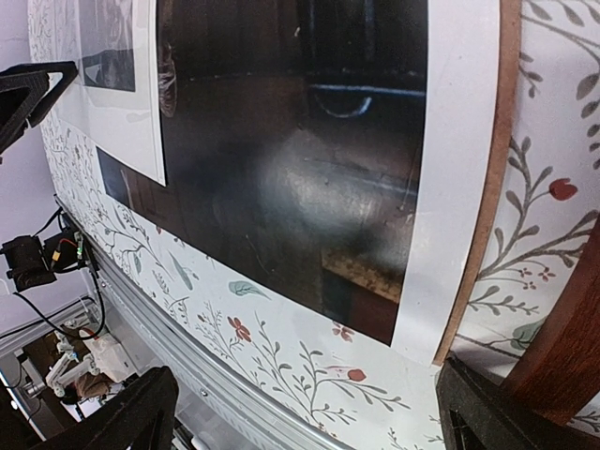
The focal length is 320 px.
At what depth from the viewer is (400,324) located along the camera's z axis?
0.325 ft

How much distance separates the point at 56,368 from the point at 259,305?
55.64 inches

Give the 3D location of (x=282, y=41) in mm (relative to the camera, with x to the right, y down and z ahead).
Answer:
(-6, -54, 85)

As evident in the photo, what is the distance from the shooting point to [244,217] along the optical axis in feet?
0.424

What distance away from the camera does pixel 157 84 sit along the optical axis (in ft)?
0.443

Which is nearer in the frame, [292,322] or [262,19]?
[262,19]

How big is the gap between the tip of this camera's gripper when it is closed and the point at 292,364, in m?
0.067

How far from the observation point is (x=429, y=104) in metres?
0.067

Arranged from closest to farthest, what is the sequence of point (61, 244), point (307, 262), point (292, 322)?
point (307, 262) < point (292, 322) < point (61, 244)

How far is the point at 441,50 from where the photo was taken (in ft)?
0.197

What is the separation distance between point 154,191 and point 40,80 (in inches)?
5.34

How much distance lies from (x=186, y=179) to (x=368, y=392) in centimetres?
13.2

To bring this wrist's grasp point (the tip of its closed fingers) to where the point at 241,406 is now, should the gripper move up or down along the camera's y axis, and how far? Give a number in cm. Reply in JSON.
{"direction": "down", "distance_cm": 10.8}

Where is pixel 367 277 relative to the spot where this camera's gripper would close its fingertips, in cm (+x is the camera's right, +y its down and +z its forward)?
(2.0, -3.5, 0.7)

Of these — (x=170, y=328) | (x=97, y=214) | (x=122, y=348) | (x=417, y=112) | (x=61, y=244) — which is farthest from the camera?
(x=122, y=348)

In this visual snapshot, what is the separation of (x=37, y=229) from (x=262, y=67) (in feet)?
2.561

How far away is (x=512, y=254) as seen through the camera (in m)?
0.068

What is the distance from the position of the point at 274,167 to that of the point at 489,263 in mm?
74

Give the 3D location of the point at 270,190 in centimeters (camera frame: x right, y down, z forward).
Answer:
(-1.1, -1.2, 11.3)

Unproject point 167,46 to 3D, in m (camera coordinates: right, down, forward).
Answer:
(-0.060, -0.079, 0.120)

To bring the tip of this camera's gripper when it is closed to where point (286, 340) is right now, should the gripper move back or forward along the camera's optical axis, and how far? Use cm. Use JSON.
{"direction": "forward", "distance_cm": 5.8}

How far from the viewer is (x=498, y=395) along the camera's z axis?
0.066 metres

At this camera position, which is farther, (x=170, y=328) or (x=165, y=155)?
(x=170, y=328)

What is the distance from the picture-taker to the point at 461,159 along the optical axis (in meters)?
0.068

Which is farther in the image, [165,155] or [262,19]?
[165,155]

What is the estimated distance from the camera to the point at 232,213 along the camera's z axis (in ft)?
0.436

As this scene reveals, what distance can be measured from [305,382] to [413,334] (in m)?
0.085
